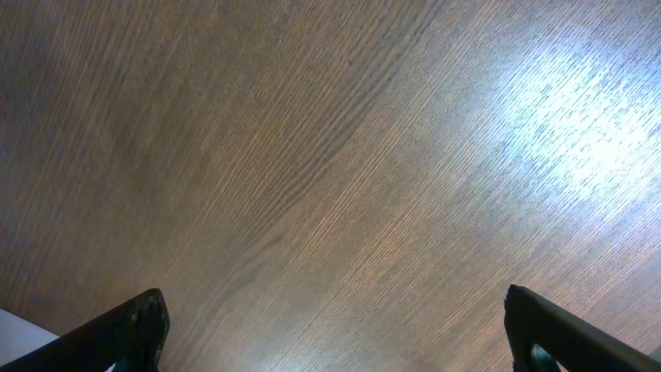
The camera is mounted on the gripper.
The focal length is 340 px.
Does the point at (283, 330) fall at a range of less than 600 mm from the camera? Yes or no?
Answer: Yes
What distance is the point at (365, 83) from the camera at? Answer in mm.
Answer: 257 mm
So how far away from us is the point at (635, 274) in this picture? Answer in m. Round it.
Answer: 0.31 m
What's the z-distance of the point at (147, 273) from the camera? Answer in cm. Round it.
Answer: 31 cm
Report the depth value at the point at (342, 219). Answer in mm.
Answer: 293 mm
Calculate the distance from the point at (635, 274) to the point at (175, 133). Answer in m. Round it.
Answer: 0.43 m
